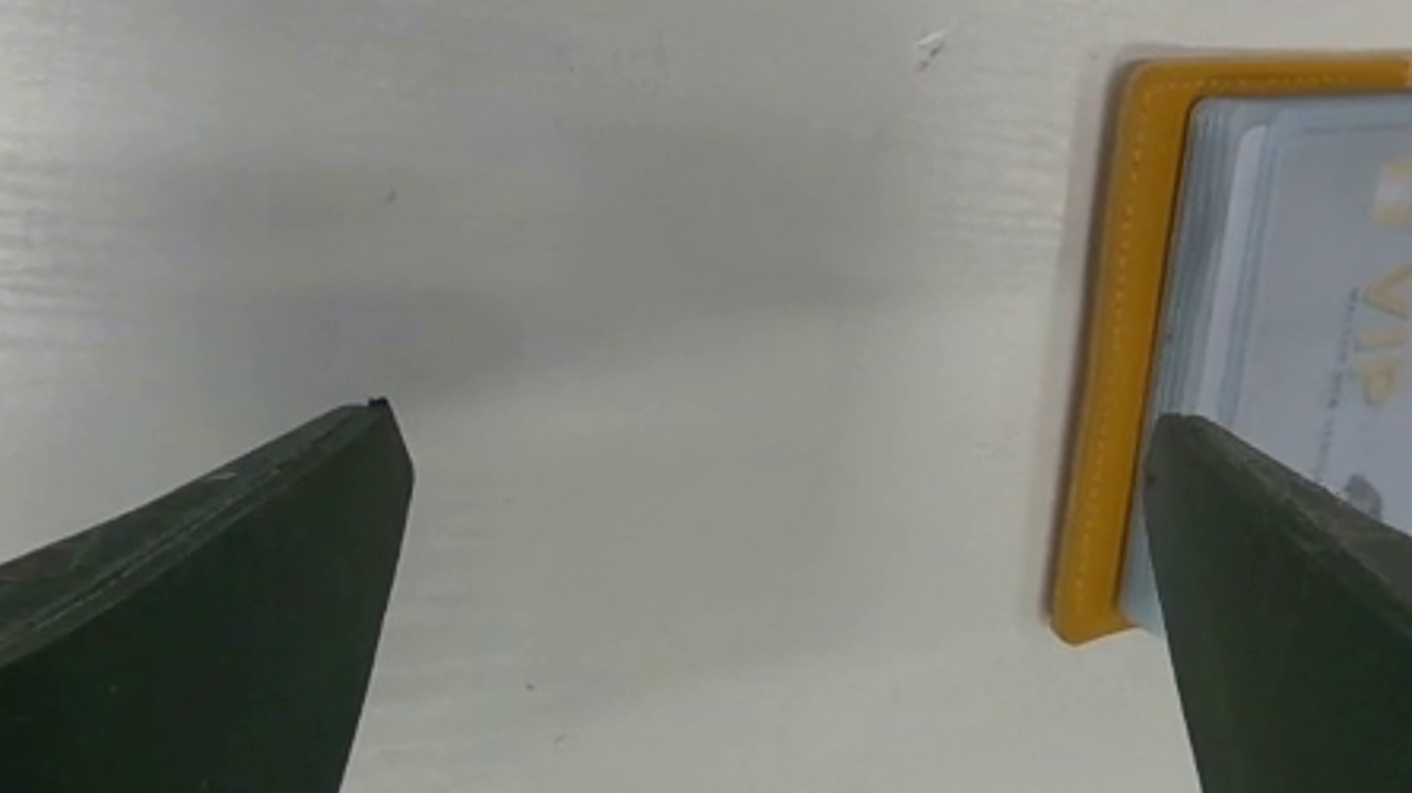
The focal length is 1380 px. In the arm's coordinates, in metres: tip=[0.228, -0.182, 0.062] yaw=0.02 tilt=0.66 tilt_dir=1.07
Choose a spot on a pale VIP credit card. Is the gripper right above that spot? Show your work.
Pale VIP credit card: pixel (1388, 195)
Spot straight below the gripper: (653, 279)
Gap right in the picture ≈ 0.122 m
Gap up in the picture ≈ 0.004 m
Picture right, in the arm's axes = (cos(yaw), sin(yaw)) = (cos(0.02), sin(0.02)) = (1.000, 0.020)
Picture up, in the arm's axes = (-sin(yaw), cos(yaw)) = (-0.020, 1.000)
Move = gap right * picture right + gap up * picture up = 0.122 * (1.000, 0.020) + 0.004 * (-0.020, 1.000) = (0.122, 0.006) m
Goal = tip + move = (0.228, -0.182) + (0.122, 0.006) = (0.350, -0.176) m
Length of the move = sqrt(0.122^2 + 0.006^2) = 0.122 m
Lined up (within 0.02 m)? 0.122 >= 0.02, so no
